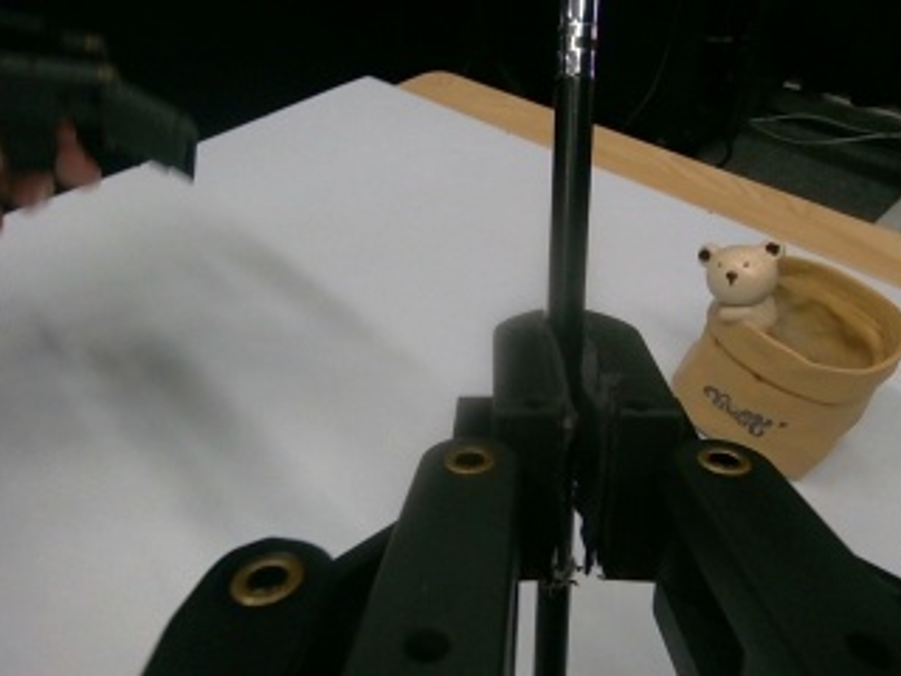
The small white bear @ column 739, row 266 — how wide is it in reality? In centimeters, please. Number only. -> 2.6
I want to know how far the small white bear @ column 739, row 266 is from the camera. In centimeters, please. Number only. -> 24.6
